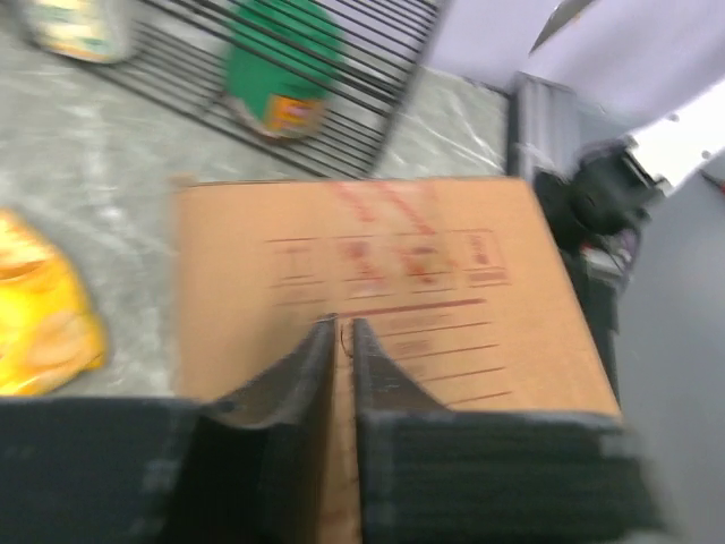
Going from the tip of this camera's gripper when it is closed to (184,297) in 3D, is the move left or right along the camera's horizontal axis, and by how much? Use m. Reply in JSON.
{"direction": "left", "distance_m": 0.063}

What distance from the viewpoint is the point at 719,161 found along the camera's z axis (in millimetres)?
728

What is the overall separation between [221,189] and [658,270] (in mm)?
611

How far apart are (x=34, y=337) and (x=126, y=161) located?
0.21m

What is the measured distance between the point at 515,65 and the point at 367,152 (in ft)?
1.02

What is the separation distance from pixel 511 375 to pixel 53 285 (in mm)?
394

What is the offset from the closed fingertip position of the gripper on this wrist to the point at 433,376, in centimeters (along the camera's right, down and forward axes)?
(3.5, 2.4, 3.2)

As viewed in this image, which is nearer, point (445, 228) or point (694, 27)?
point (445, 228)

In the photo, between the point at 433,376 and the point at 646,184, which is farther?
the point at 646,184

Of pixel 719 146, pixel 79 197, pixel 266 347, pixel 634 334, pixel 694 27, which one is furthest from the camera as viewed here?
pixel 694 27

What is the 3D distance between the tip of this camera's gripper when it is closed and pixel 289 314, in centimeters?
3.7

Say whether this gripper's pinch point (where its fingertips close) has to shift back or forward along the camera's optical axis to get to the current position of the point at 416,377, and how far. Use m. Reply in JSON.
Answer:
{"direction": "back", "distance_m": 0.057}

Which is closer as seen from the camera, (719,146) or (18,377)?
(18,377)

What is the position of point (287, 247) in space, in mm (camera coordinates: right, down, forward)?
(-31, -12, 189)

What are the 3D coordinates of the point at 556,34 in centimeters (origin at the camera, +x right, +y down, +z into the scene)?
(28.0, -34.4, 62.8)

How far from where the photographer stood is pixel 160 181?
482 millimetres

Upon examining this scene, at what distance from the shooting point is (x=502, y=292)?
0.21m

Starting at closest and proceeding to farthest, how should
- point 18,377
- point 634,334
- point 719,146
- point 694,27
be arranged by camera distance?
point 18,377 < point 719,146 < point 634,334 < point 694,27

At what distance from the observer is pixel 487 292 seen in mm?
204

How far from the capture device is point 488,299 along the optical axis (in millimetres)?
202

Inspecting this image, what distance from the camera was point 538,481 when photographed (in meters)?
0.03

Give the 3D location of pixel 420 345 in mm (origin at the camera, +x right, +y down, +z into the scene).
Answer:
(25, 29, 185)

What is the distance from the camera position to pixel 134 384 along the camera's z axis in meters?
0.39

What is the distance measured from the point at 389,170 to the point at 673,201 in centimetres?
44.4

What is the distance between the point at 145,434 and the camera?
40mm

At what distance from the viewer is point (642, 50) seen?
2.052 feet

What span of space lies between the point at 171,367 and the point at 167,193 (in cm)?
19.2
